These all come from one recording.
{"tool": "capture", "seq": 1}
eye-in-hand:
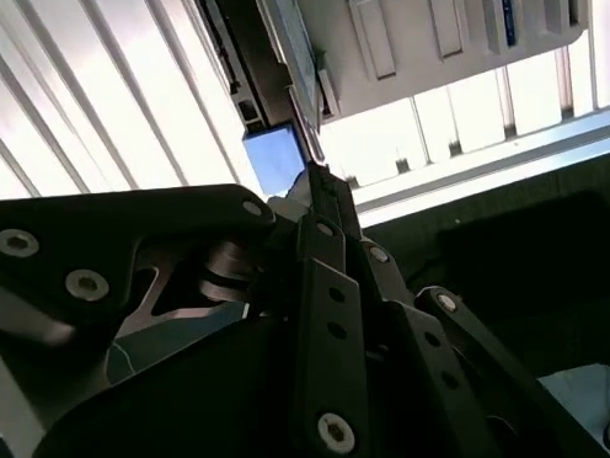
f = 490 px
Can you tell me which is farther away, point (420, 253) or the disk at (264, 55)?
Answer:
The farther one is point (420, 253).
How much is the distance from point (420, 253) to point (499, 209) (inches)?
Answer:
Around 9.5 inches, point to point.
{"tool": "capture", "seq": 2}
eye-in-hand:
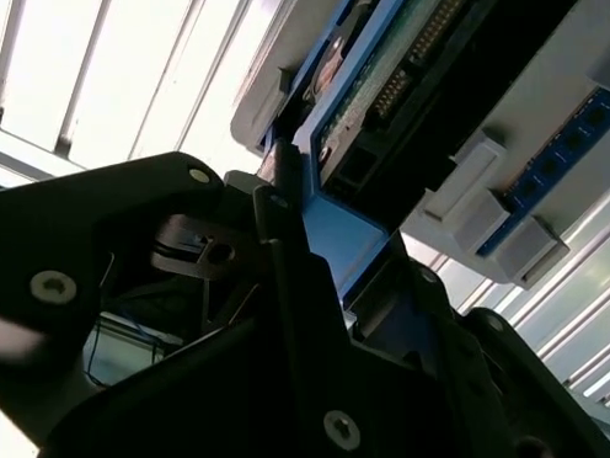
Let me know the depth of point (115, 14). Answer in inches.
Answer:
The depth is 9.5 inches.
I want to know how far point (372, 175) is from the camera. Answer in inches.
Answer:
Around 4.8 inches.
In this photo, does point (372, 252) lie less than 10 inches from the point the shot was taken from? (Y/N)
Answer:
Y
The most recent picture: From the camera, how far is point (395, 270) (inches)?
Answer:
Depth: 5.2 inches.
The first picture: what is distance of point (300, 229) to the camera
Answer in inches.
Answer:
Around 4.7 inches.
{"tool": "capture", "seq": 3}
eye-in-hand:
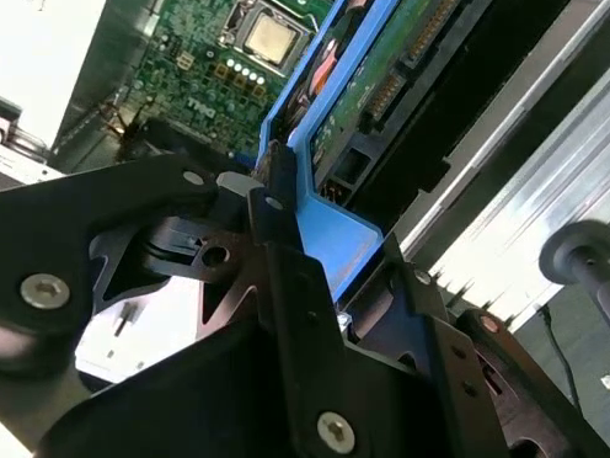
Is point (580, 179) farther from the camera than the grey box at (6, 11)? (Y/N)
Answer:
Y
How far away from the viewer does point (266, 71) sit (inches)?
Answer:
Close to 16.5 inches.
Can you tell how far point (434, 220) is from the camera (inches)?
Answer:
The camera is 12.8 inches from point (434, 220).
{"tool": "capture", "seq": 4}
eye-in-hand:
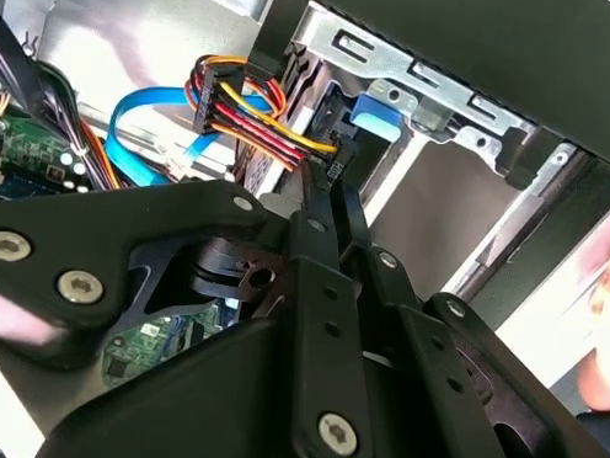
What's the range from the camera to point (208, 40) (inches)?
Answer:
I'd say 11.6 inches.
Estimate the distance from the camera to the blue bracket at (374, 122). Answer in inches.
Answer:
I'd estimate 6.2 inches.
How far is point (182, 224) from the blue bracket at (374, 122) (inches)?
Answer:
Just about 3.3 inches.
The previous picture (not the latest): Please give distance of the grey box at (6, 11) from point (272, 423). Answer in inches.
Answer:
Just about 11.5 inches.
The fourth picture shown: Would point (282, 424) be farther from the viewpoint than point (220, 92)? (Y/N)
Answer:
N
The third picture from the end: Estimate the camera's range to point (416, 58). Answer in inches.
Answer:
I'd estimate 4.4 inches.
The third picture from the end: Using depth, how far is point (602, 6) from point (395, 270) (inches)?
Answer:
That's roughly 7.8 inches.
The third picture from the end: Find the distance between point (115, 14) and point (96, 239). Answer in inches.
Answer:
Best guess: 7.9 inches.
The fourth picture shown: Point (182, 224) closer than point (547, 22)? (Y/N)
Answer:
Y
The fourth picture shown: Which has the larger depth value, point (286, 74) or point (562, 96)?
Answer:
Point (286, 74) is further away.
